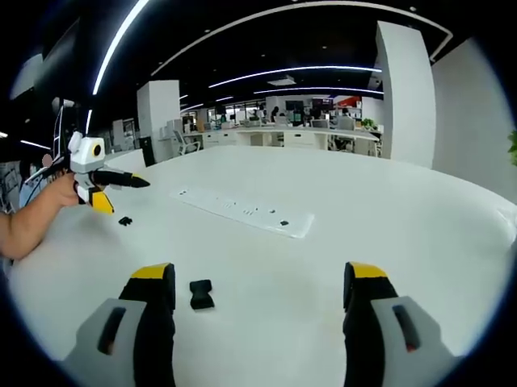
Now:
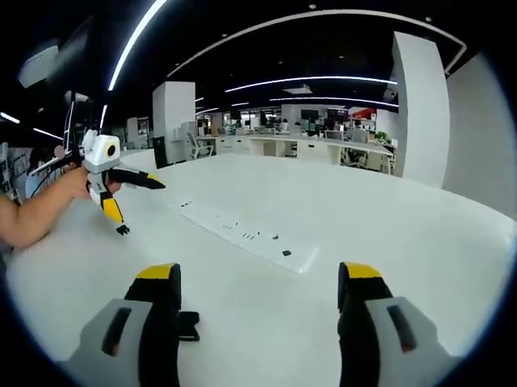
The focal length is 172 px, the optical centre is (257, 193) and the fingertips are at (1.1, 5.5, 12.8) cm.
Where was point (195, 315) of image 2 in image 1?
[208, 283]
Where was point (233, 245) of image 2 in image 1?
[234, 221]
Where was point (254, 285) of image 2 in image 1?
[258, 250]
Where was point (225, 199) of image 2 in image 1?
[221, 185]
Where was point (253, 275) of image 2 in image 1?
[256, 243]
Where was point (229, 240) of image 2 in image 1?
[229, 217]
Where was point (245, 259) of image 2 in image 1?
[247, 230]
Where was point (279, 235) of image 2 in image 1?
[276, 209]
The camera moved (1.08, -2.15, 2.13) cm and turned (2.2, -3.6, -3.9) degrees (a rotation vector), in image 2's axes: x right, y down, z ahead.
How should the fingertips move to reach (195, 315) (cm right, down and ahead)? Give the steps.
Same point in image 1: (208, 283)
Lens distortion: too large to triangulate
Depth ≈ 10.9 cm
Right of the camera ≈ -5.1 cm
Down from the camera ≈ 10.2 cm
Offset = (right, down, depth) - fingertips = (-5.1, 10.2, 10.9) - (1.1, 5.5, 12.8) = (-6.2, 4.7, -1.9) cm
Between the fingers? no
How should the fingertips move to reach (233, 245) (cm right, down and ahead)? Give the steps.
Same point in image 1: (234, 221)
Lens distortion: too large to triangulate
Depth ≈ 21.2 cm
Right of the camera ≈ -3.0 cm
Down from the camera ≈ 6.7 cm
Offset = (right, down, depth) - fingertips = (-3.0, 6.7, 21.2) - (1.1, 5.5, 12.8) = (-4.1, 1.2, 8.4) cm
Between the fingers? no
